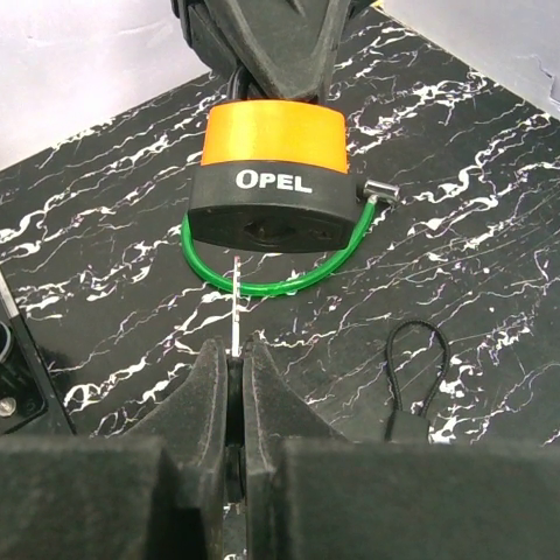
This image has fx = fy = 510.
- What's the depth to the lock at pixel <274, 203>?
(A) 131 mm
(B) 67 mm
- A
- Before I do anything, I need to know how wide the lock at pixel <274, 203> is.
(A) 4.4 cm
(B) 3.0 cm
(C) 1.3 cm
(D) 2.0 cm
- A
